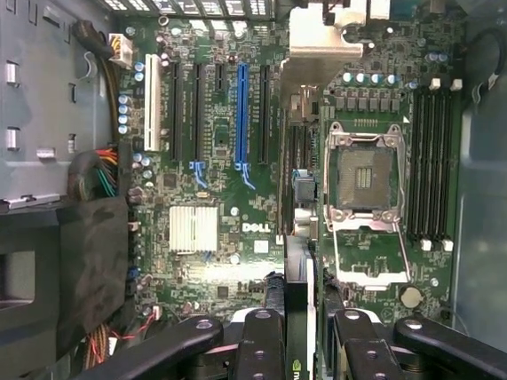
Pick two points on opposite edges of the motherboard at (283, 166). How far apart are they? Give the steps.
True size ≈ 30.3 cm
Edges: (134, 163), (456, 170)
Apparent size = √((456 − 134)² + (170 − 163)²) = 322 px
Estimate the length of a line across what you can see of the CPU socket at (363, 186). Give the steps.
True size ≈ 8.6 cm
Edges: (363, 225), (365, 133)
Apparent size = √((365 − 363)² + (225 − 133)²) = 92 px
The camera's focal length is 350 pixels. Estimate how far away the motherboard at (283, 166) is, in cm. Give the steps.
Depth = focal length × true size / apparent size = 350 × 30.3 / 322 = 32.9 cm
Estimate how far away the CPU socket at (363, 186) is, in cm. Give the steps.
Depth = focal length × true size / apparent size = 350 × 8.6 / 92 = 32.7 cm
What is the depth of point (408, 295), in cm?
33.3
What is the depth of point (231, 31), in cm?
32.2
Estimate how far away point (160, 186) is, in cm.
32.7
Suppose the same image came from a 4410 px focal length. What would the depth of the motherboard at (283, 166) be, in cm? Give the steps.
Depth = focal length × true size / apparent size = 4410 × 30.3 / 322 = 415.0 cm
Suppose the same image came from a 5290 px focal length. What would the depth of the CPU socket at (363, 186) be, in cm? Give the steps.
Depth = focal length × true size / apparent size = 5290 × 8.6 / 92 = 494.5 cm
